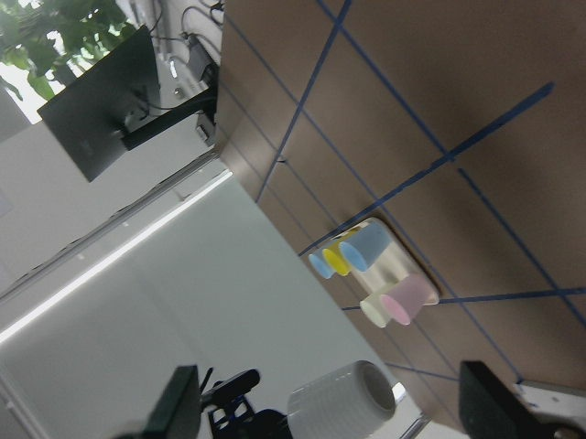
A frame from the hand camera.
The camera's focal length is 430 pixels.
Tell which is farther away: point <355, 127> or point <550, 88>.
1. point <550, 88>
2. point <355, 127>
2. point <355, 127>
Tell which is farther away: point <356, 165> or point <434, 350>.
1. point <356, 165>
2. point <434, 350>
2. point <434, 350>
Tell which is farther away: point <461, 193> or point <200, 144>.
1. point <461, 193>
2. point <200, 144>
2. point <200, 144>
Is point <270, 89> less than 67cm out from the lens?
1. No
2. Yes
1. No
